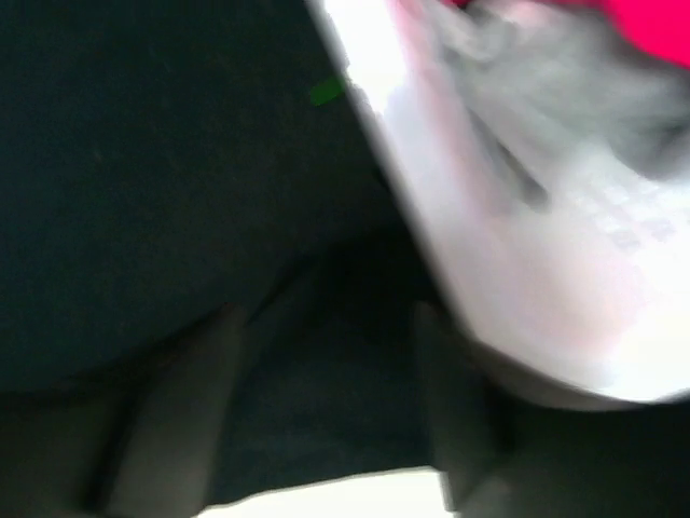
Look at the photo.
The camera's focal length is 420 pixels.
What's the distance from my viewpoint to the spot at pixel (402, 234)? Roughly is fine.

The depth is 8 inches.

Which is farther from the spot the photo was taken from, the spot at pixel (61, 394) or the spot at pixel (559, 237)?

The spot at pixel (559, 237) lies farther out.

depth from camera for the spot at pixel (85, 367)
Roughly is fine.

The camera is 10 inches from the spot at pixel (85, 367).

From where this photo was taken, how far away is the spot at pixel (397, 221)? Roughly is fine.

8 inches, roughly.

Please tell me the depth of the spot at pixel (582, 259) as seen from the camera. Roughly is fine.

8 inches from the camera.

